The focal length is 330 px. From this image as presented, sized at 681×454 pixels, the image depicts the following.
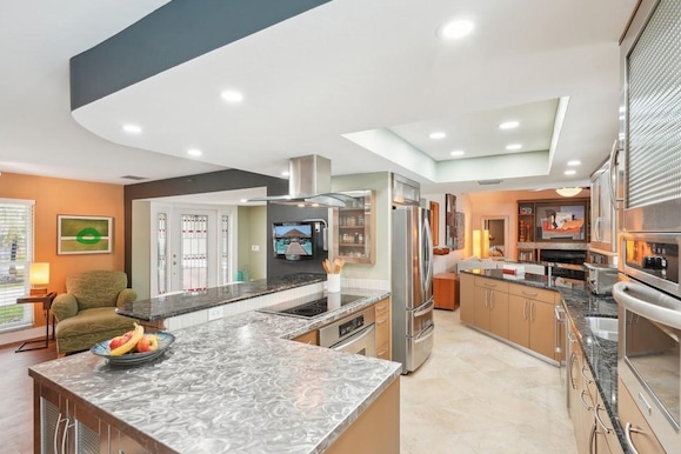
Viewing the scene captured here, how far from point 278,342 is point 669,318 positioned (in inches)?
66.3

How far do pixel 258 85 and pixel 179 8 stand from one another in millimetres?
390

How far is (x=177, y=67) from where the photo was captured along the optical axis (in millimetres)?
1328

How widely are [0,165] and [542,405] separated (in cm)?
669

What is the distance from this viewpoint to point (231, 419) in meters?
1.11

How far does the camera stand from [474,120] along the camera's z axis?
2.86m

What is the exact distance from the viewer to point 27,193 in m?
4.88

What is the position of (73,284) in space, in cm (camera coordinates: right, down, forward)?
(-389, 83, 476)

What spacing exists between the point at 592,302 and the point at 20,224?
287 inches

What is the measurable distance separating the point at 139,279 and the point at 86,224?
123 cm

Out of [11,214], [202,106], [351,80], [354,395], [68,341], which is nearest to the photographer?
[354,395]

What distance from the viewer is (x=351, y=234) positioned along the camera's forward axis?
391 cm

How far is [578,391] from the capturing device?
2105mm

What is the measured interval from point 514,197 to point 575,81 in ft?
25.1

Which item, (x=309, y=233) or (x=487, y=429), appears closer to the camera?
(x=487, y=429)

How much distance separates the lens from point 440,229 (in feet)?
22.1

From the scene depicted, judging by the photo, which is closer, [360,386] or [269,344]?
[360,386]

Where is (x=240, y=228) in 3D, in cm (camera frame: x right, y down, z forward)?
(-224, 4, 733)

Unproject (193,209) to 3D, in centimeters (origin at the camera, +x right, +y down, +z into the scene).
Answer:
(-293, -34, 654)

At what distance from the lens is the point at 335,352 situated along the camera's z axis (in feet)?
5.70

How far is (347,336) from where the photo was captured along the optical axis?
9.09ft

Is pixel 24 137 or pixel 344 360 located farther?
pixel 24 137

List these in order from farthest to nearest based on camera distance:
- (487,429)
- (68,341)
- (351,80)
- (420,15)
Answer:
1. (68,341)
2. (487,429)
3. (351,80)
4. (420,15)
